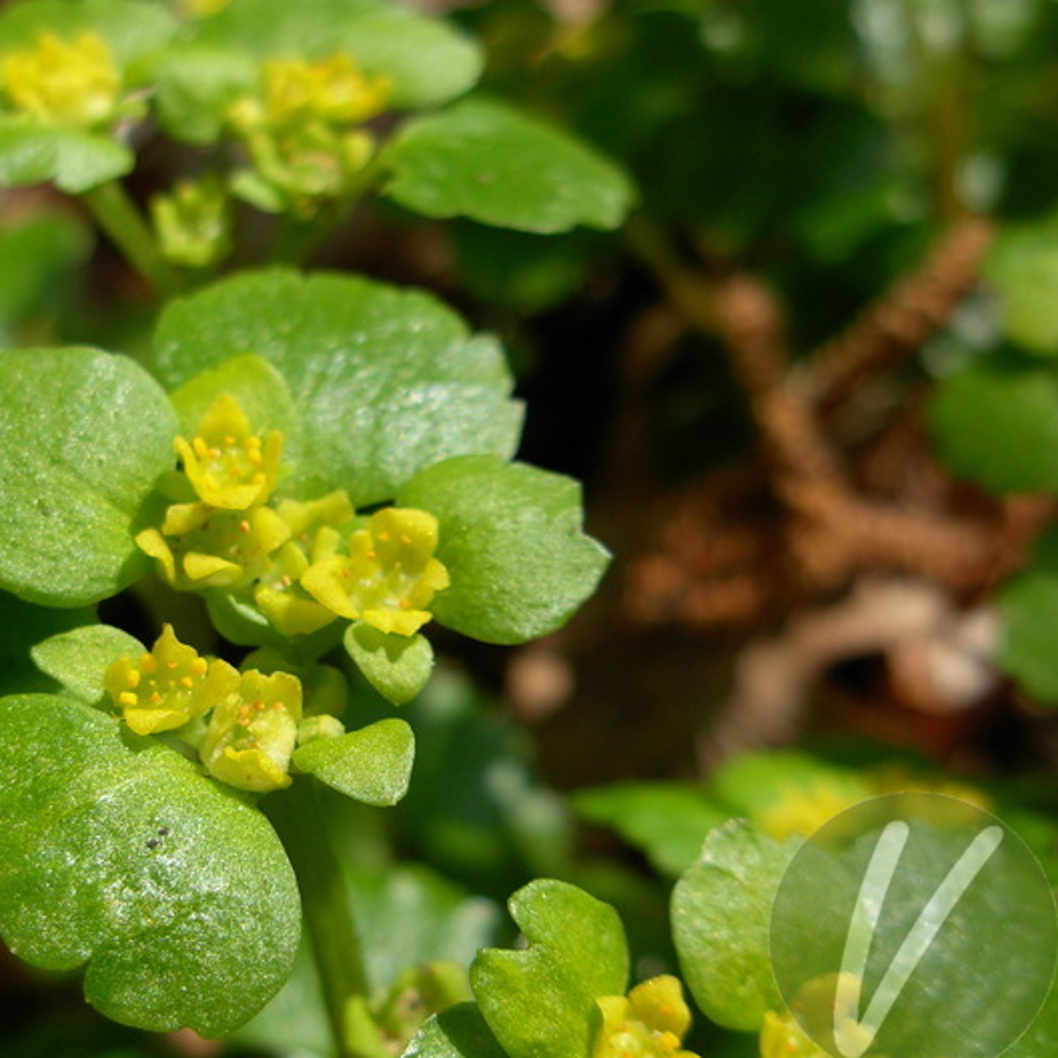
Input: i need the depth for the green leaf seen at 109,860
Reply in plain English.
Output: 3.0 inches or so.
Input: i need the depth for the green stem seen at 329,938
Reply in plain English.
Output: 3.5 inches or so.
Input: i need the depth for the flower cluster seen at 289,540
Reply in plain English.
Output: 3.3 inches or so.
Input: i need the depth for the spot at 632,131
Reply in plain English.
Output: 5.2 inches or so.
